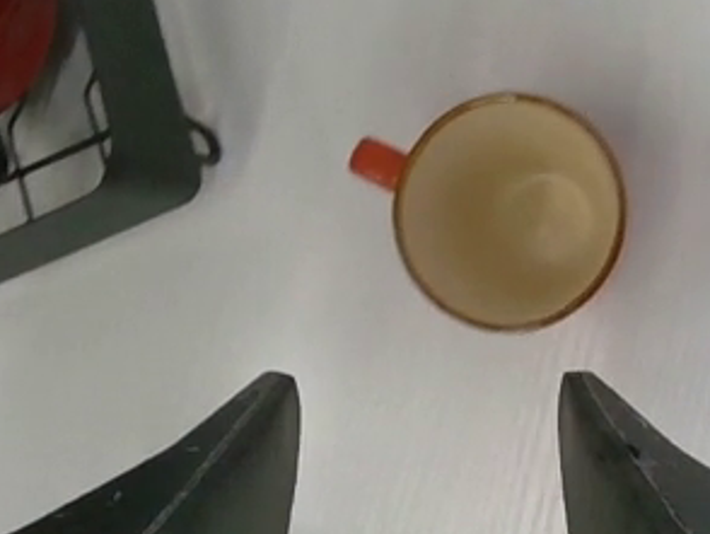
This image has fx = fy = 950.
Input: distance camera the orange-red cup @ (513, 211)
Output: 301 millimeters.
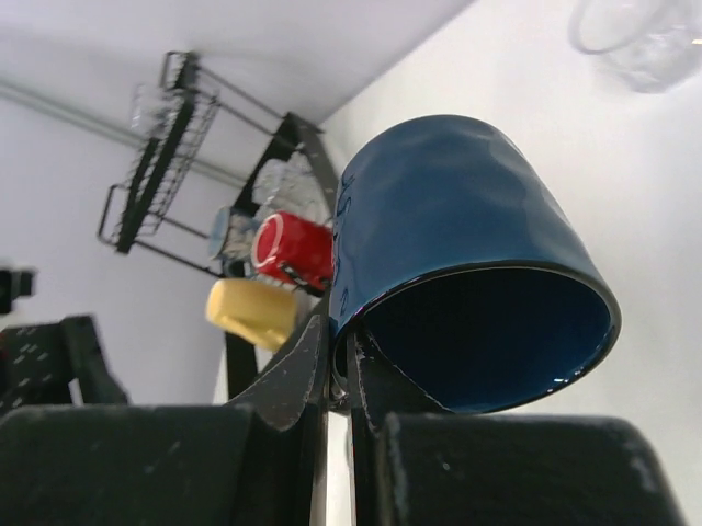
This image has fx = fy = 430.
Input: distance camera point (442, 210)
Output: 114 millimeters.
